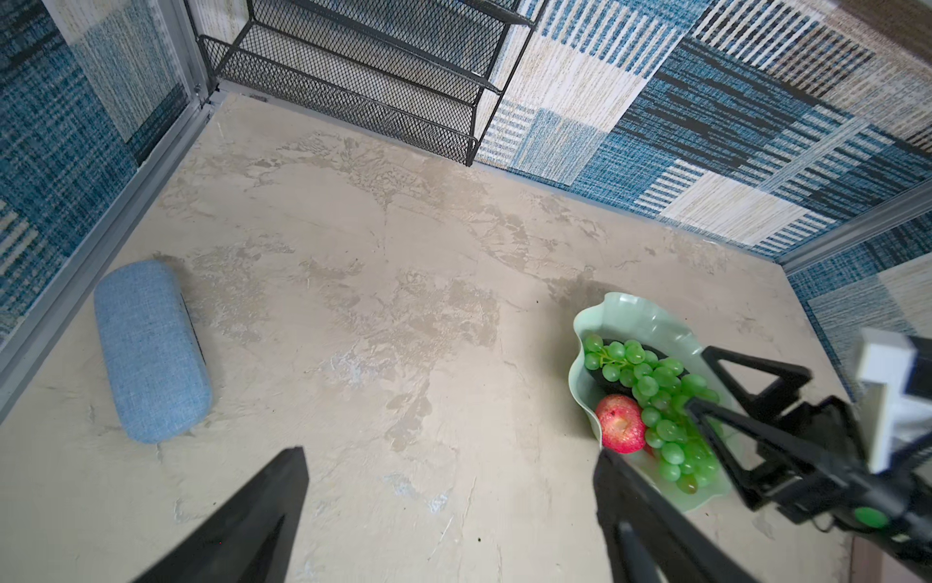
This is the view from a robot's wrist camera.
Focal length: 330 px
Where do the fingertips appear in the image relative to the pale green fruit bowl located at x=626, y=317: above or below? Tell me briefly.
In the image, the fingertips are below the pale green fruit bowl located at x=626, y=317.
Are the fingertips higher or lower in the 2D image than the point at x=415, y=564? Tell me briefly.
The fingertips are higher in the 2D image.
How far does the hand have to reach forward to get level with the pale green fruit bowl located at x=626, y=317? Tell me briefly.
The pale green fruit bowl is 31.2 centimetres ahead.
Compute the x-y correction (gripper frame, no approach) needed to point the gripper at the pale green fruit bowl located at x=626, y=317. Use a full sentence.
The gripper should go 24.7 centimetres to the right and 15.1 centimetres down.
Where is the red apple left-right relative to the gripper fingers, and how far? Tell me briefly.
Roughly 19.4 centimetres to the right.
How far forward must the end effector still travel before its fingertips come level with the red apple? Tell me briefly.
20.4 centimetres more.
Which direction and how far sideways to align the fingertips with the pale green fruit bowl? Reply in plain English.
For the pale green fruit bowl: 24.7 centimetres to the right.
